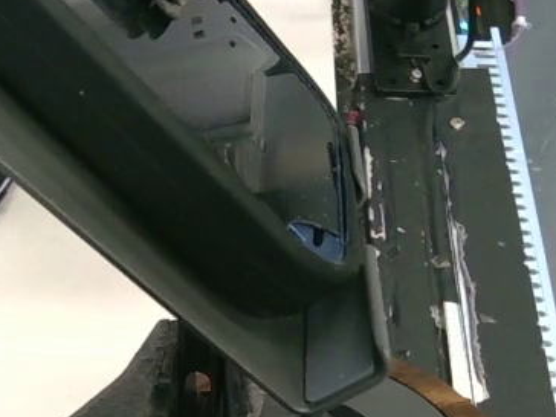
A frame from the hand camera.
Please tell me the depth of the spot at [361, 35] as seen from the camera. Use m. About 0.605 m from the camera.
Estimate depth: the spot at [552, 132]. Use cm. About 56.5 cm from the camera.
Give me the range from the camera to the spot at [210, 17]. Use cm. Roughly 13.1 cm from the viewpoint.
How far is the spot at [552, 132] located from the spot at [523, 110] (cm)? I'd say 2.9 cm.
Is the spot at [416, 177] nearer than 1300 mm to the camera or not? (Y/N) Y
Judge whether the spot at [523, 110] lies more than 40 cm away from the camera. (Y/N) Y
